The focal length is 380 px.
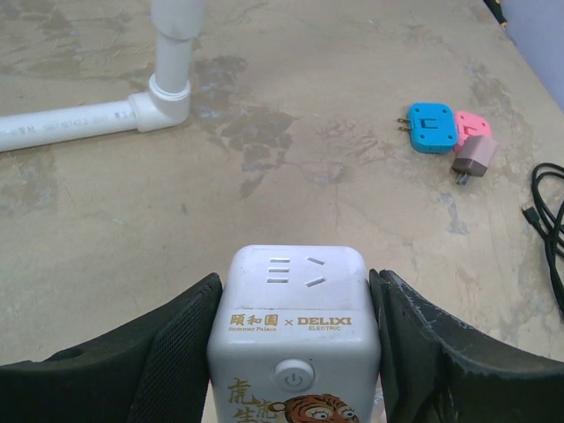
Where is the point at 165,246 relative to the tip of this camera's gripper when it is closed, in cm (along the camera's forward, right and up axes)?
(18.0, -10.5, -0.4)

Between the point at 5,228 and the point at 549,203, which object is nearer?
the point at 5,228

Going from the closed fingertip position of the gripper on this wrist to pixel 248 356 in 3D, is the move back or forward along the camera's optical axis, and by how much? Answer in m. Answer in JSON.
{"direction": "back", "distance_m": 0.033}

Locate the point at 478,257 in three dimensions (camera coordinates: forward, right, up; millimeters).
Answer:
(413, 227, -53)

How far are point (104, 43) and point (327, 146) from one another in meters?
0.244

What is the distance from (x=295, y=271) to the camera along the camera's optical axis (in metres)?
0.144

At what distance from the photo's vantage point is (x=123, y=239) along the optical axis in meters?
0.321

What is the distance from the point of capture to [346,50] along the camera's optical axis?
0.490 metres

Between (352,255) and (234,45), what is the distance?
36.2cm

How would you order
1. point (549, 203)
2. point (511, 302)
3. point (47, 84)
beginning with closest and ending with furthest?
point (47, 84), point (511, 302), point (549, 203)

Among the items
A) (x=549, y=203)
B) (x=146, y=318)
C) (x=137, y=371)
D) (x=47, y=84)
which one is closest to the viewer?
(x=137, y=371)

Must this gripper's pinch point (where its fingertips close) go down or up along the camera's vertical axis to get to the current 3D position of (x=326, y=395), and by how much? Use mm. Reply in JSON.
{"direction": "down", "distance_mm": 33}

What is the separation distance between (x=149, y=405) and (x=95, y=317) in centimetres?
24.3

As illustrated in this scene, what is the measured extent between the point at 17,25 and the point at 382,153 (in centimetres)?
37.9

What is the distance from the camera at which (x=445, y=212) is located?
16.77 inches

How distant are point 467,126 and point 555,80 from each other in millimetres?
320

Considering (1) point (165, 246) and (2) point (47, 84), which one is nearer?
(1) point (165, 246)

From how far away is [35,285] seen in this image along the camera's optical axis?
293 millimetres

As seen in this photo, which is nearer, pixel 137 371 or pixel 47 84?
pixel 137 371

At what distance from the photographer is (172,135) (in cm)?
37.1

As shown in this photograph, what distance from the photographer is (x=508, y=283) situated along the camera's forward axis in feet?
1.347

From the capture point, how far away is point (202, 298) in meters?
0.119

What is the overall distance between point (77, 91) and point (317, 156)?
0.233 meters

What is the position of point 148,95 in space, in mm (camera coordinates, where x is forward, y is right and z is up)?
(338, -113, 99)

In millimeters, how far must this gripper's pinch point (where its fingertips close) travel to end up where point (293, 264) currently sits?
6

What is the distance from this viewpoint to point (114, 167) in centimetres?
34.4

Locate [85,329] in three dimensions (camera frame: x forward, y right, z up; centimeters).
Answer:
(28.9, -14.1, -8.6)
